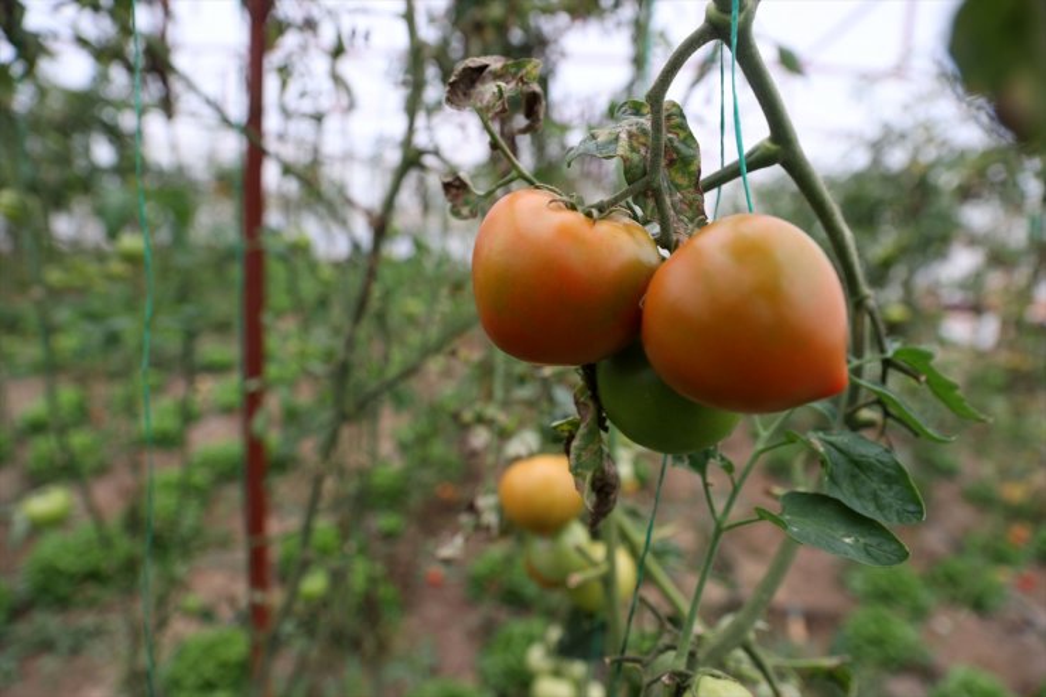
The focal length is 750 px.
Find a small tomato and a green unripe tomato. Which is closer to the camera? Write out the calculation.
Small tomato: pixel (540, 494), depth: about 50.7 cm
Green unripe tomato: pixel (656, 407), depth: about 28.5 cm
Compare the depths: 28.5 < 50.7
Closer: green unripe tomato
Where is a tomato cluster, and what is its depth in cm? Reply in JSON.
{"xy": [673, 308], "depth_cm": 24.9}
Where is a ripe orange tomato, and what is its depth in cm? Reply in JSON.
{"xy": [748, 317], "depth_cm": 24.4}
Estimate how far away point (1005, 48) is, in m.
0.112
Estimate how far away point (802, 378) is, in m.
0.246
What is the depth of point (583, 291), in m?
0.263
